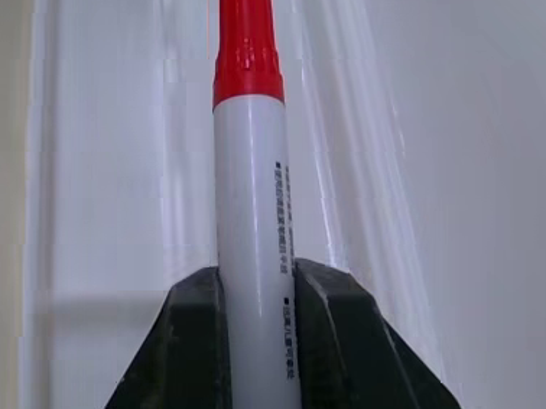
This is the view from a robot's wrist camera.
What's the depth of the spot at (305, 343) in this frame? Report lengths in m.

0.085

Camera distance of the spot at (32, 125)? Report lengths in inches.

6.1

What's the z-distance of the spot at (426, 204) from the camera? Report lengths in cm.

16.3

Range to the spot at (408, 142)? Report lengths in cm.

16.8

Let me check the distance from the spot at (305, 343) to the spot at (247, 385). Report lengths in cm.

1.0

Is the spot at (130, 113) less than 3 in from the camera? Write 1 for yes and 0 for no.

0

